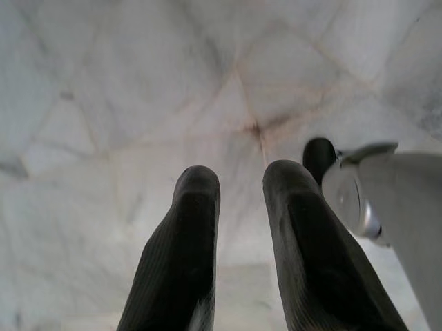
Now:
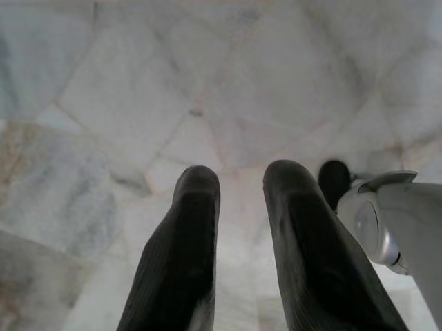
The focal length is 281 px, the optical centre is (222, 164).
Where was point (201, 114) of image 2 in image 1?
[72, 97]
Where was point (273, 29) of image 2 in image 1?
[136, 11]
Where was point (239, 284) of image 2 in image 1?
[117, 262]
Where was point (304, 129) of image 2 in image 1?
[169, 111]
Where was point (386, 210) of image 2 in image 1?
moved
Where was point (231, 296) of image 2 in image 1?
[109, 274]
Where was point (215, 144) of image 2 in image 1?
[87, 127]
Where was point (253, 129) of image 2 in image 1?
[121, 111]
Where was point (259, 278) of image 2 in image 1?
[135, 256]
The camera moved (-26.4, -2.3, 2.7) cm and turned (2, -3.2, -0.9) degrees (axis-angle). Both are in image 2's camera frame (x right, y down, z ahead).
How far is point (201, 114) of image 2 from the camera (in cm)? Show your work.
Same point in image 1: (72, 97)
Lens distortion: small
Without the rotation = (72, 97) rotated by (-2, 3.2, 0.9) degrees = (94, 107)
Parallax in x = 94 - 201 = -107 px
Pixels from centre = 94 - 222 = -128 px
Depth = (focal length * move right - pixels from centre * move ahead) / parallax = (281 * (-26.4) - (-128) * 2.7) / (-107) = (-7418.4 - (-345.6)) / (-107) = -7072.8 / (-107) = 66.1 cm
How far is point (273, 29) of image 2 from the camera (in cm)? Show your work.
Same point in image 1: (136, 11)
Lens distortion: small
Without the rotation = (136, 11) rotated by (-2, 3.2, 0.9) degrees = (157, 24)
Parallax in x = 157 - 273 = -116 px
Pixels from centre = 157 - 222 = -65 px
Depth = (focal length * move right - pixels from centre * move ahead) / parallax = (281 * (-26.4) - (-65) * 2.7) / (-116) = (-7418.4 - (-175.5)) / (-116) = -7242.9 / (-116) = 62.4 cm
